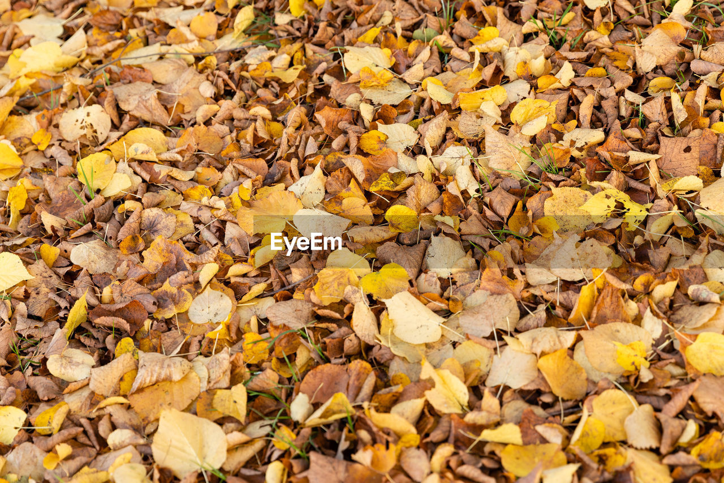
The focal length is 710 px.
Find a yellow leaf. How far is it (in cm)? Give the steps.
Pixel: (188, 443)
Endpoints: (154, 435), (226, 453)
Size in pixels = √((226 − 154)² + (453 − 435)²) = 74 px
Actual size ≈ 5.4 cm
Depth = focal length × actual size / size in pixels = 710 × 5.4 / 74 = 51.8 cm
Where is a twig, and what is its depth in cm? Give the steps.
Pixel: (137, 57)
Endpoints: (17, 101), (291, 35)
Size in pixels = √((291 − 17)² + (101 − 35)²) = 282 px
Actual size ≈ 32.0 cm
Depth = focal length × actual size / size in pixels = 710 × 32.0 / 282 = 80.6 cm
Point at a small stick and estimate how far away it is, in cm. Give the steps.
Pixel: (286, 286)
Endpoints: (257, 296), (313, 276)
Size in pixels = √((313 − 257)² + (296 − 276)²) = 59 px
Actual size ≈ 5.1 cm
Depth = focal length × actual size / size in pixels = 710 × 5.1 / 59 = 61.4 cm
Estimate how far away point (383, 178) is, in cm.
64.3
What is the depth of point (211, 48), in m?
0.820
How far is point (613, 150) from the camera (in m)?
0.618
